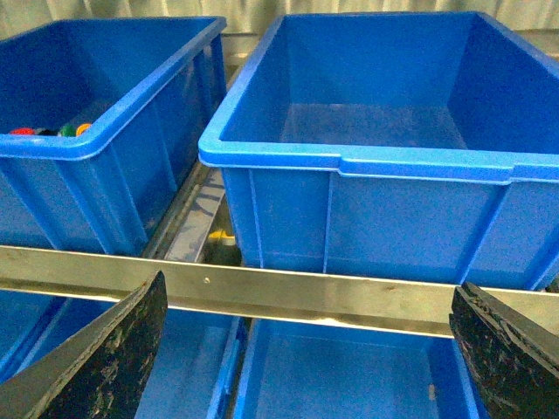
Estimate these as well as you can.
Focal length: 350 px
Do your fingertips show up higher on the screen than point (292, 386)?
yes
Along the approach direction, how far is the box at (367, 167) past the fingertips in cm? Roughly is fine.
around 16 cm
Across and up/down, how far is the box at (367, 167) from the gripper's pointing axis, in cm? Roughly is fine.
5 cm to the right, then 3 cm down
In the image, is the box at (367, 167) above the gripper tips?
yes
